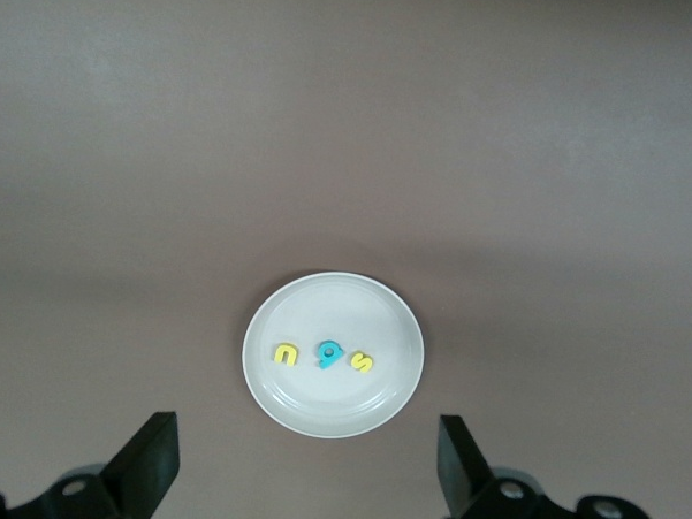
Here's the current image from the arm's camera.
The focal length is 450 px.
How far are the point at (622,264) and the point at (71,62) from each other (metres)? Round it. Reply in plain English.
Somewhere around 0.61 meters.
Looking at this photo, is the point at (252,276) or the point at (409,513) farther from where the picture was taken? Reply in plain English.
The point at (409,513) is further.
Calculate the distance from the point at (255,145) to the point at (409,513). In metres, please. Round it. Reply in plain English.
They're about 0.49 meters apart.
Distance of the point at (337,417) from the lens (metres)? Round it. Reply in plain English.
Looks like 0.52 meters.
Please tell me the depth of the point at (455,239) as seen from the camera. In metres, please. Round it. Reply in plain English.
It's about 0.48 meters away.
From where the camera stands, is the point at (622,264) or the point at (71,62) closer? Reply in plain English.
The point at (71,62) is in front.
